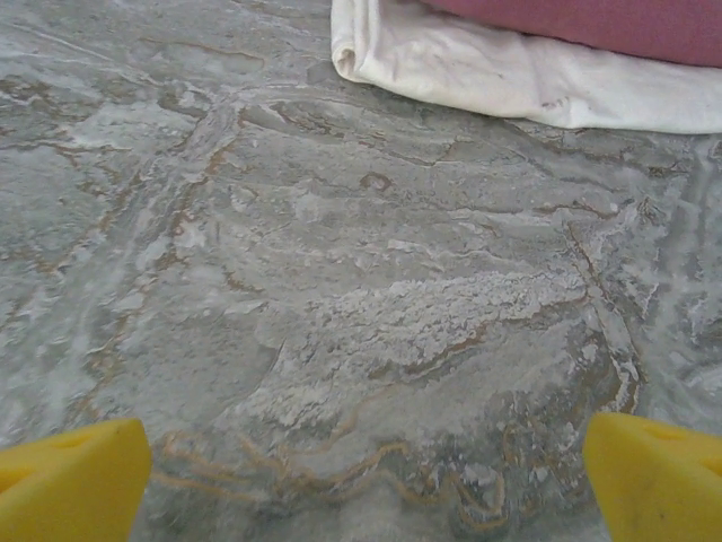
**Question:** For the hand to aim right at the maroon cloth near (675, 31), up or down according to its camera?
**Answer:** Up

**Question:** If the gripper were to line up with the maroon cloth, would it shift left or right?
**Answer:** Right

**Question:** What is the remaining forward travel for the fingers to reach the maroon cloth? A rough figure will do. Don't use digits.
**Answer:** Two hundred twenty-one millimetres

